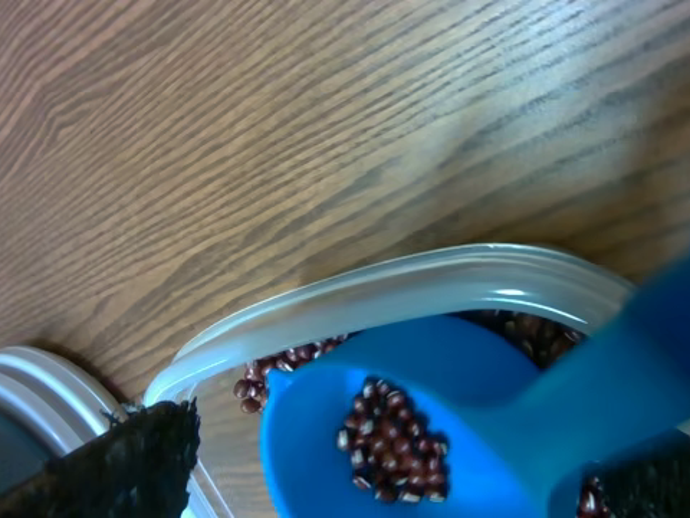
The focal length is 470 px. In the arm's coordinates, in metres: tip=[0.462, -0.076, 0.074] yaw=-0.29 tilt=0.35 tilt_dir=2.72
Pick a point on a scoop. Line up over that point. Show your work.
Scoop: pixel (529, 423)
Where the gripper would land: (423, 398)
Gap right in the picture ≈ 0.024 m
Gap up in the picture ≈ 0.008 m (measured parallel to the ground, though from here the point appears below the landing spot)
Picture right, in the arm's axes = (cos(yaw), sin(yaw)) = (cos(-0.29), sin(-0.29)) = (0.958, -0.286)
Picture up, in the arm's axes = (-sin(yaw), cos(yaw)) = (0.286, 0.958)
Move = gap right × picture right + gap up × picture up = 0.024 × (0.958, -0.286) + 0.008 × (0.286, 0.958) = (0.025, 0.001) m
New position = tip + move = (0.462, -0.076) + (0.025, 0.001) = (0.487, -0.075) m
Length of the move = √(0.025² + 0.001²) = 0.025 m
Lined up already (within 0.02 m)? 0.025 ≥ 0.02, so no
